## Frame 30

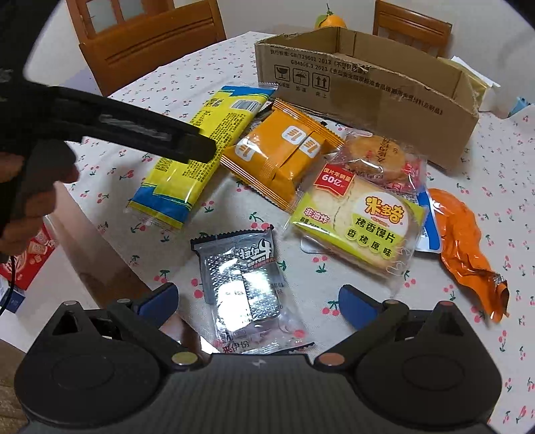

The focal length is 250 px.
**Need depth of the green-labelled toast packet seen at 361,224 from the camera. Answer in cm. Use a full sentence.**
The scene depth at the green-labelled toast packet seen at 361,224 is 15.1 cm.

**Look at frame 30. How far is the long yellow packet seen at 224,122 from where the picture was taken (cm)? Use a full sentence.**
The distance from the camera to the long yellow packet seen at 224,122 comes out to 21.4 cm.

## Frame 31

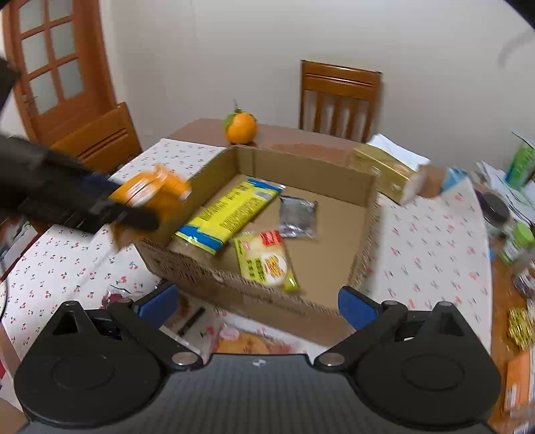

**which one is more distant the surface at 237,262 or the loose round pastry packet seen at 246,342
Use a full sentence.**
Of the surface at 237,262 and the loose round pastry packet seen at 246,342, the more distant from the viewpoint is the surface at 237,262.

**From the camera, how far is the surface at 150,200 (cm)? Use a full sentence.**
Along the camera's viewing axis, the surface at 150,200 is 17.0 cm out.

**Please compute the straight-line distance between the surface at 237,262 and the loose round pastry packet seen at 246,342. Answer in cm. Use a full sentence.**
From the surface at 237,262 to the loose round pastry packet seen at 246,342 it is 10.4 cm.

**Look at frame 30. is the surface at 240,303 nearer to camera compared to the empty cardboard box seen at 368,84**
yep

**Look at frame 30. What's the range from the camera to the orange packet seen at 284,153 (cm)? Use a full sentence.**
The distance from the camera to the orange packet seen at 284,153 comes out to 17.6 cm.

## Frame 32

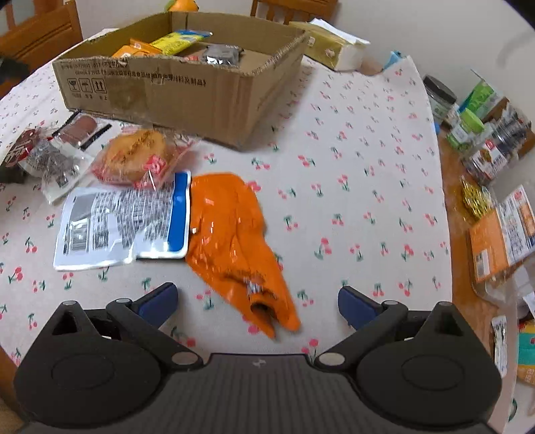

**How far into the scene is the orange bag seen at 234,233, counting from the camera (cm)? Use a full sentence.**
Measured from the camera, the orange bag seen at 234,233 is 15.6 cm away.

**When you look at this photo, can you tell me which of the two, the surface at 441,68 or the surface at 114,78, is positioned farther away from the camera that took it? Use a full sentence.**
Out of the surface at 441,68 and the surface at 114,78, the one further from the camera is the surface at 441,68.

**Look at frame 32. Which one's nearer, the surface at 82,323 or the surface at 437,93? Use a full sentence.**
Of the two, the surface at 82,323 and the surface at 437,93, the one nearest the camera is the surface at 82,323.

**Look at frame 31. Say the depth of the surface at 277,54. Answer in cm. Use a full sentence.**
The surface at 277,54 has a depth from the camera of 103.5 cm.

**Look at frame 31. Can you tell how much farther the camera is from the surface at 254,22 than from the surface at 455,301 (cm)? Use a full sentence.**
The additional distance from the camera to the surface at 254,22, beyond the surface at 455,301, is 68.8 cm.

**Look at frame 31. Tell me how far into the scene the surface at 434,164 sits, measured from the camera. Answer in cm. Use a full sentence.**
Along the camera's viewing axis, the surface at 434,164 is 103.0 cm out.

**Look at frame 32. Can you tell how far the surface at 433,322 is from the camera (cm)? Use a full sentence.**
Measured from the camera, the surface at 433,322 is 6.5 cm away.

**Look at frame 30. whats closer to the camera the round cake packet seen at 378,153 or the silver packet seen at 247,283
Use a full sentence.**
Of the round cake packet seen at 378,153 and the silver packet seen at 247,283, the shallower in depth is the silver packet.

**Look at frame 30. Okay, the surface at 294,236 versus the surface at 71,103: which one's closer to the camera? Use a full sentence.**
Of the surface at 294,236 and the surface at 71,103, the shallower in depth is the surface at 71,103.

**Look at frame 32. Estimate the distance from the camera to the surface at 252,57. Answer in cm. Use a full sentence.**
The surface at 252,57 appears at a camera distance of 31.7 cm.

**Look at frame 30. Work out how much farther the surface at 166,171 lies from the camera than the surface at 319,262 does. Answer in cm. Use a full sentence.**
From the camera, the surface at 166,171 is more distant than the surface at 319,262 by 3.8 cm.

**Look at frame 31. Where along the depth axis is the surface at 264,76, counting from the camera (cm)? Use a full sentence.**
The z-distance from the camera to the surface at 264,76 is 114.6 cm.

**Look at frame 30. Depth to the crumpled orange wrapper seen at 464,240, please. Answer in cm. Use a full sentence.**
The crumpled orange wrapper seen at 464,240 sits 13.9 cm from the camera.

